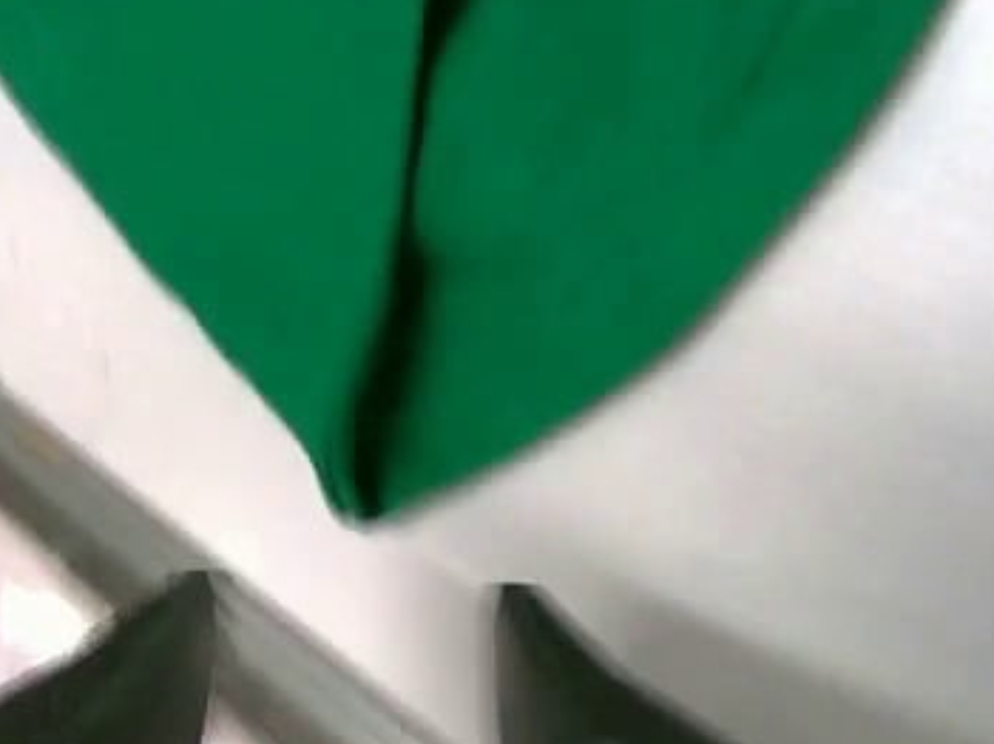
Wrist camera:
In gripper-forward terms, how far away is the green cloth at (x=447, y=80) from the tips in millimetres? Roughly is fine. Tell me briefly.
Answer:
Something like 77 mm.
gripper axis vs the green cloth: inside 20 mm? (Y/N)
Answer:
N
